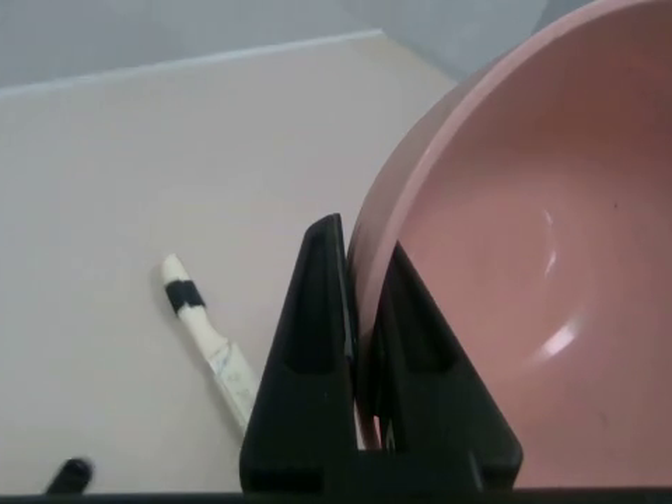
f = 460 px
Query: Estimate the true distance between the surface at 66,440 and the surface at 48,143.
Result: 12.2 inches
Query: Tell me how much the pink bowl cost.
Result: Can't tell from the photo.
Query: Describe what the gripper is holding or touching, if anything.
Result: The gripper has its black fingers on either side of the rim of a pink bowl.
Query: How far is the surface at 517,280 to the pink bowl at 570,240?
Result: 0.9 inches
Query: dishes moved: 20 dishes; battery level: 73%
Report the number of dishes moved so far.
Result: 20 dishes
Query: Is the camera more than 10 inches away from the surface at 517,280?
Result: No
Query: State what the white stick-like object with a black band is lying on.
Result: A pale, flat surface.
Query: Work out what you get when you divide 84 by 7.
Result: 12
